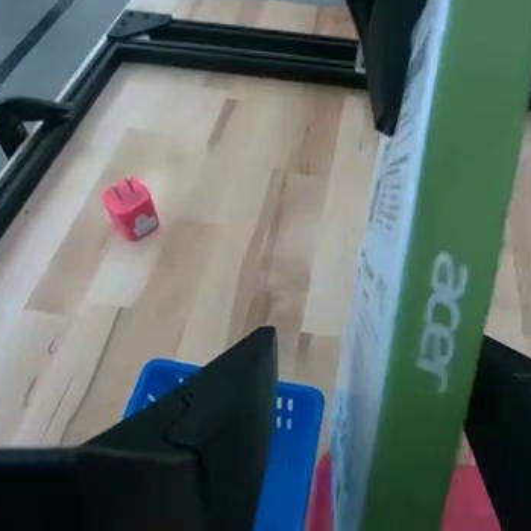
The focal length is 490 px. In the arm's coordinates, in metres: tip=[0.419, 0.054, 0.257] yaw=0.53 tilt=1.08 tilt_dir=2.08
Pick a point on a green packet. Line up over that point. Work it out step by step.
Green packet: pixel (449, 153)
Going straight down, the gripper lands at: (366, 349)
Error right in the picture: about 0.006 m
Error up in the picture: about 0.001 m
Picture right, in the arm's axes = (cos(yaw), sin(yaw)) = (cos(0.53), sin(0.53)) = (0.863, 0.506)
Picture up, in the arm's axes = (-sin(yaw), cos(yaw)) = (-0.506, 0.863)
Move = error right * picture right + error up * picture up = 0.006 * (0.863, 0.506) + 0.001 * (-0.506, 0.863) = (0.005, 0.004) m
Target = tip + move = (0.419, 0.054) + (0.005, 0.004) = (0.424, 0.058) m
Distance to move = sqrt(0.005^2 + 0.004^2) = 0.006 m
Lined up to begin with (within 0.02 m)? 0.006 < 0.02, so yes
